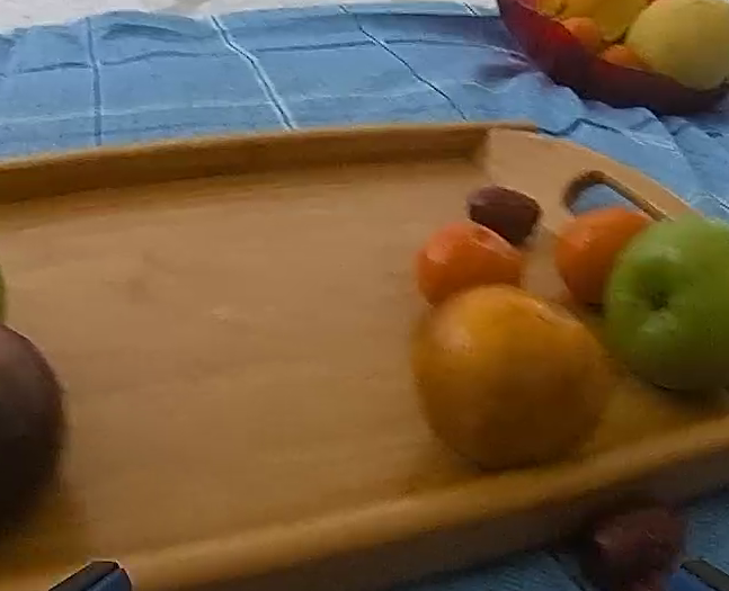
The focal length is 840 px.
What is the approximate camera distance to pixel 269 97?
51.8 centimetres

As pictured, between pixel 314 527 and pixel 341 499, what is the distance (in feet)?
0.118

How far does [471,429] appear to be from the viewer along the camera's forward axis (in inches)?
8.26

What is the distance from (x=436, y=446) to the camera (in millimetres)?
241

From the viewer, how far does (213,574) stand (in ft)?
0.569

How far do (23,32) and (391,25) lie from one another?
30.3cm

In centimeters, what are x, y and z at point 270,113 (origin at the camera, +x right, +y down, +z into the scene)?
(-5.6, -11.0, 49.7)

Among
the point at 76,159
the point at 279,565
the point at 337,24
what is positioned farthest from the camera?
the point at 337,24

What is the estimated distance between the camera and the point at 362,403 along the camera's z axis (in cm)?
25.6

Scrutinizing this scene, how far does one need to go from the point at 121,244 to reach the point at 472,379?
0.591 feet

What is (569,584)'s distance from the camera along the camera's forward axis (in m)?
0.204

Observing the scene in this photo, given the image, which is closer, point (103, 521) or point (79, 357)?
point (103, 521)

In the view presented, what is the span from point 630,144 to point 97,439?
0.364 metres

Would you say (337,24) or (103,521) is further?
(337,24)

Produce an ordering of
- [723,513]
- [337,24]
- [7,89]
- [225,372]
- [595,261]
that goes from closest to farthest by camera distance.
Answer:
1. [723,513]
2. [225,372]
3. [595,261]
4. [7,89]
5. [337,24]

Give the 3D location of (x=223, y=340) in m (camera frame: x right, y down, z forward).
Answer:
(-0.047, 0.015, 0.278)

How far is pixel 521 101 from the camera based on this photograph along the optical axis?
53.6 centimetres

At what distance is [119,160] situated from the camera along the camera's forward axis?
37.2 cm

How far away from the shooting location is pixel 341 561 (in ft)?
0.606

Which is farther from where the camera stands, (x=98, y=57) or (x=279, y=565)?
(x=98, y=57)

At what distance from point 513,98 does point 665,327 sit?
1.075ft

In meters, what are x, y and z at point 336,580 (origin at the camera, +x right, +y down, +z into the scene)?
(-0.007, 0.066, 0.188)

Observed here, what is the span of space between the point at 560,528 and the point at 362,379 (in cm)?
8.3
